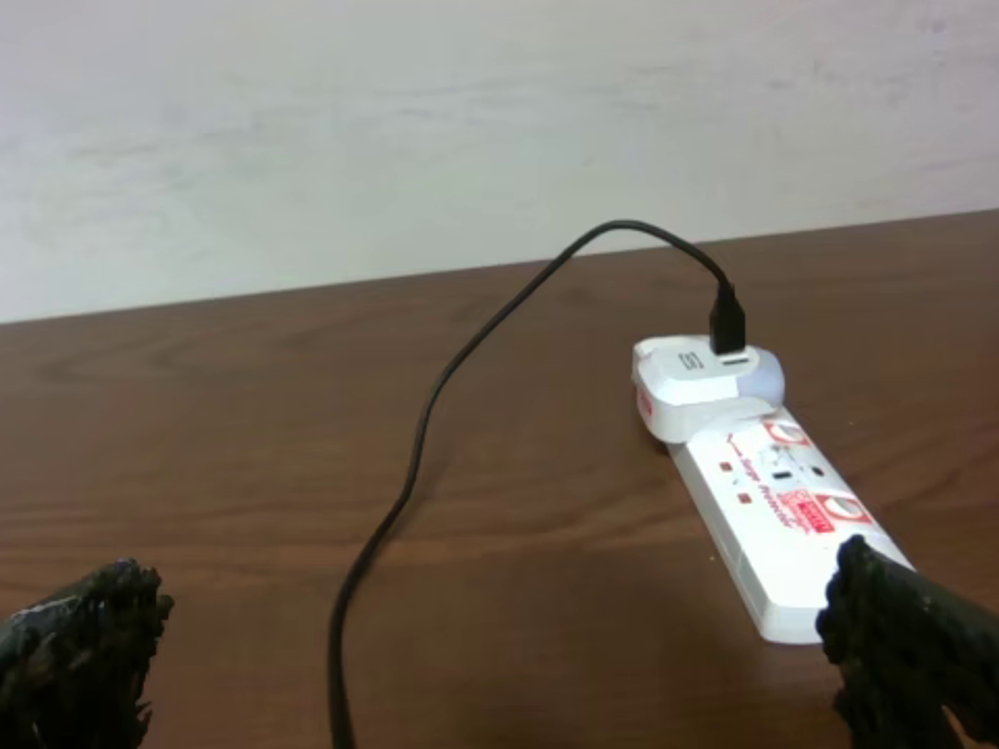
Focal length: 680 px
The white adapter at pixel x=783, y=510: left or right of the hand?
right

Need depth of the white adapter at pixel x=783, y=510 from the camera.
294 millimetres

